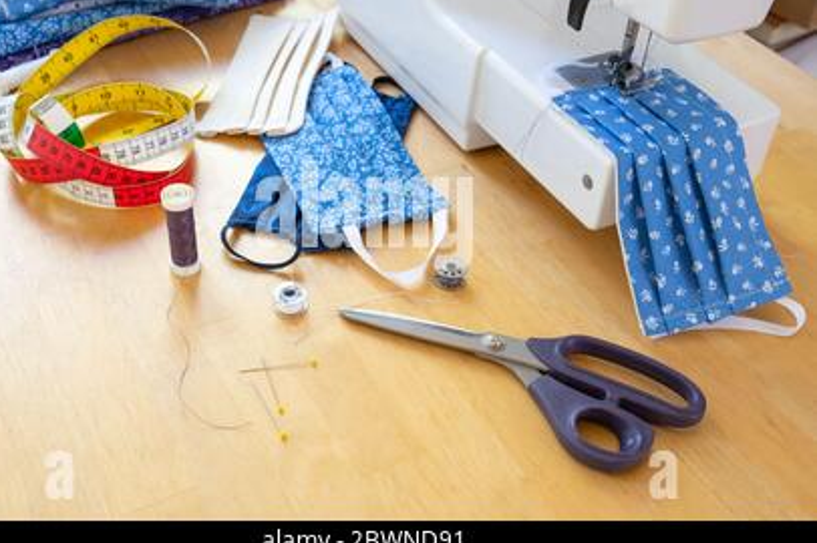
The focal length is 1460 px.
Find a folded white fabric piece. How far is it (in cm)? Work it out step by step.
Pixel: (270, 77)
Endpoints: (212, 135), (333, 11)
Span in the image = sqrt((333 - 212)**2 + (135 - 11)**2) = 173 px
Physical span ~ 12.2 cm
Depth = focal length * physical span / span in the image = 1460 * 12.2 / 173 = 103.0 cm
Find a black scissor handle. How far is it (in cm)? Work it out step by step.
Pixel: (618, 389)
Endpoints: (528, 340), (705, 411)
Span in the image = sqrt((705 - 528)**2 + (411 - 340)**2) = 191 px
Physical span ~ 10.5 cm
Depth = focal length * physical span / span in the image = 1460 * 10.5 / 191 = 80.3 cm
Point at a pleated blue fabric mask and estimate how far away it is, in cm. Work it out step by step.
Pixel: (685, 208)
Endpoints: (634, 95), (739, 328)
Span in the image = sqrt((739 - 634)**2 + (328 - 95)**2) = 256 px
Physical span ~ 15.0 cm
Depth = focal length * physical span / span in the image = 1460 * 15.0 / 256 = 85.5 cm
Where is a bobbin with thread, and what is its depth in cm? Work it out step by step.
Pixel: (182, 228)
Endpoints: (176, 184), (186, 276)
Span in the image = sqrt((186 - 176)**2 + (276 - 184)**2) = 93 px
Physical span ~ 5.4 cm
Depth = focal length * physical span / span in the image = 1460 * 5.4 / 93 = 84.8 cm
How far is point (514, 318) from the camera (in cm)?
85.5
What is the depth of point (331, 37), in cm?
107.6
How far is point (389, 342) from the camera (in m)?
0.84
